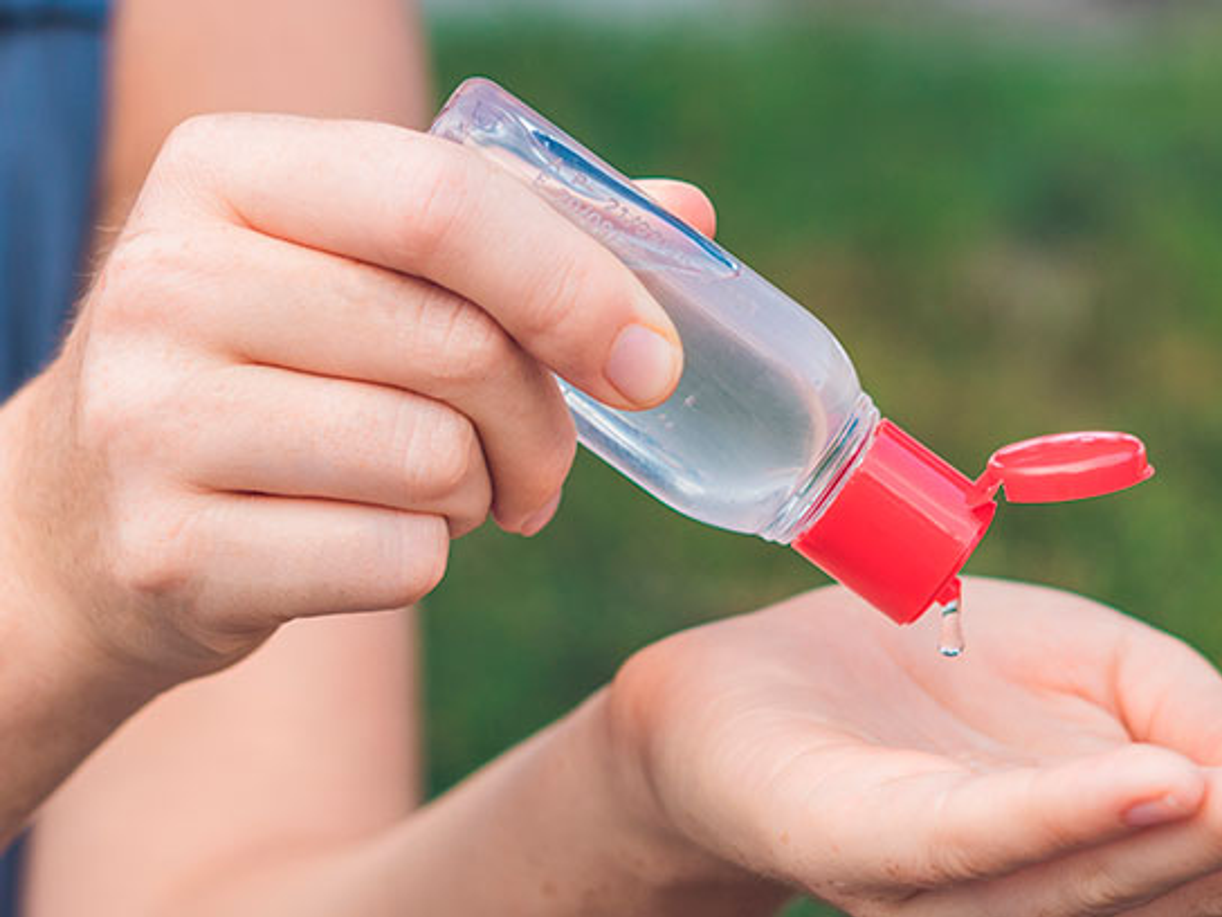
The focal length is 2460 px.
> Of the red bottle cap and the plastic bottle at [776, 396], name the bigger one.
the plastic bottle
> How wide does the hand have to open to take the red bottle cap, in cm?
around 2.7 centimetres
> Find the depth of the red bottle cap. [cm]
around 35.7 centimetres
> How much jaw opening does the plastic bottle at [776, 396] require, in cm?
around 3.4 centimetres
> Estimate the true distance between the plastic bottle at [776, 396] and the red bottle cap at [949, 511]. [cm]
around 3.1 centimetres
